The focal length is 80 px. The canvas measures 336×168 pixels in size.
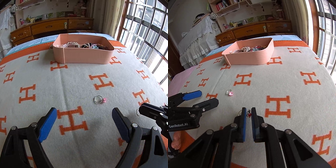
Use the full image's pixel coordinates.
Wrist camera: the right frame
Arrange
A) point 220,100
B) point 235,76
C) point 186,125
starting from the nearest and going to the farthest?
point 186,125, point 220,100, point 235,76

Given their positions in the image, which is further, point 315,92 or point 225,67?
point 225,67

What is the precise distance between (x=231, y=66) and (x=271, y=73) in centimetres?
14.5

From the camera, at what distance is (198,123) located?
0.258 feet

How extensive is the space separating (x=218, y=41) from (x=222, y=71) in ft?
3.93

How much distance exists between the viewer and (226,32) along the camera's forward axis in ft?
3.26

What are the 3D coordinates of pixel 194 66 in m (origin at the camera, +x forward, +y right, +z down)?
(0.864, -0.790, -0.251)

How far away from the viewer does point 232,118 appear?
0.14 meters

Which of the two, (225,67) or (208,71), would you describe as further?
(208,71)

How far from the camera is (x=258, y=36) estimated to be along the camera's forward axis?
100.8 cm

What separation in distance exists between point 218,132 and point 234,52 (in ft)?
0.97

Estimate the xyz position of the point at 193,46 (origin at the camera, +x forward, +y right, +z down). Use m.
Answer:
(1.186, -1.221, -0.829)

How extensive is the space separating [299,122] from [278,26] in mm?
1105

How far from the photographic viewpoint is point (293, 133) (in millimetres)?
55

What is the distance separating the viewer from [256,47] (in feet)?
0.85

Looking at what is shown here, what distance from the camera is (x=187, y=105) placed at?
8.06 inches

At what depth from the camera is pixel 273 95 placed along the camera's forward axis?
0.15 meters
